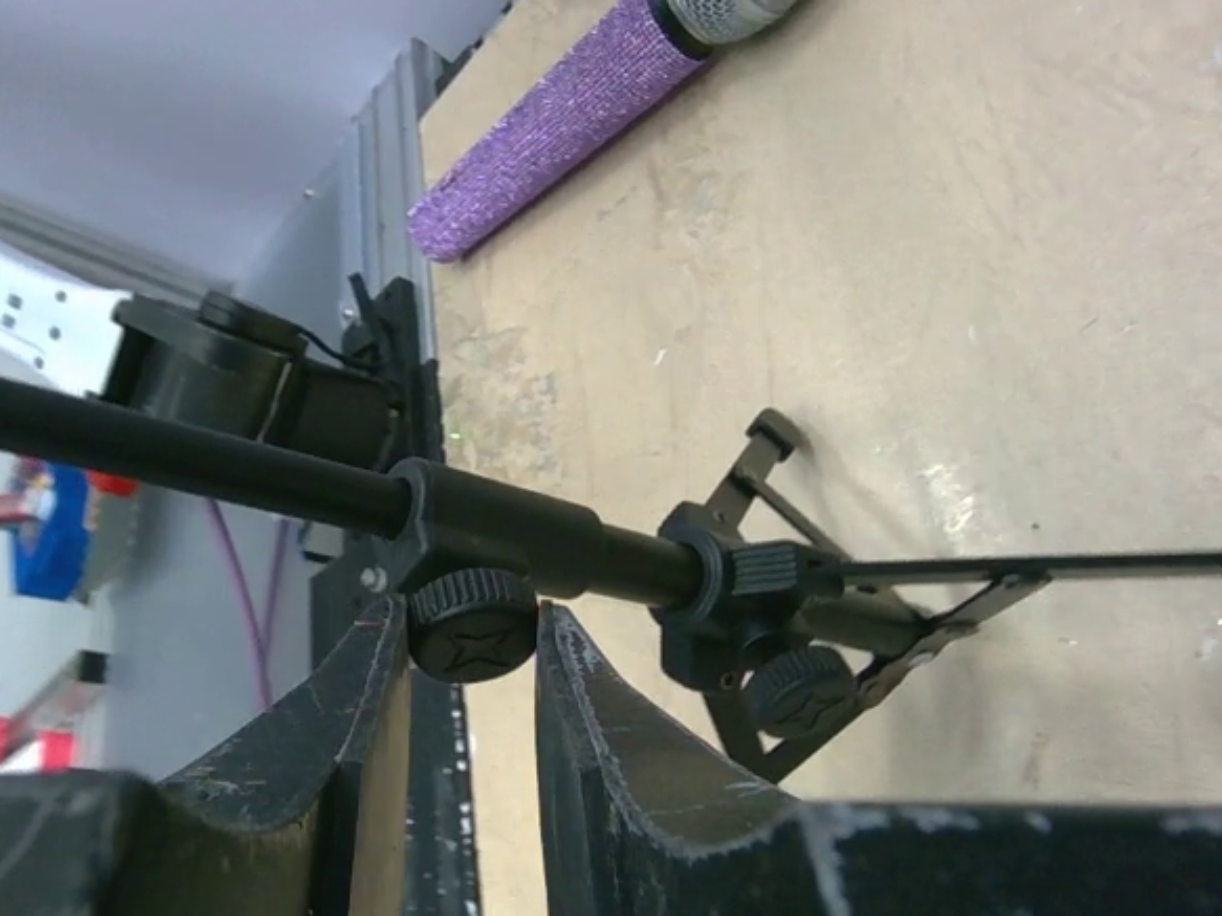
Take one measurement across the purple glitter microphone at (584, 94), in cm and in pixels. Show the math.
Real span ≈ 4.0 cm
Opposite edges: (560, 62), (616, 136)
Apparent span = √((616 - 560)² + (136 - 62)²) = 93 px
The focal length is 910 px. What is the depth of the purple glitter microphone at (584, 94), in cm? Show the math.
Depth = focal length × real span / apparent span = 910 × 4.0 / 93 = 39.1 cm
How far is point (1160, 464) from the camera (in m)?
0.218
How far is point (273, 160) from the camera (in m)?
0.687
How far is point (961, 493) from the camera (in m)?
0.255
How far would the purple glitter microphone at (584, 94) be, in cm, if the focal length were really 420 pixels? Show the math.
Depth = focal length × real span / apparent span = 420 × 4.0 / 93 = 18.1 cm
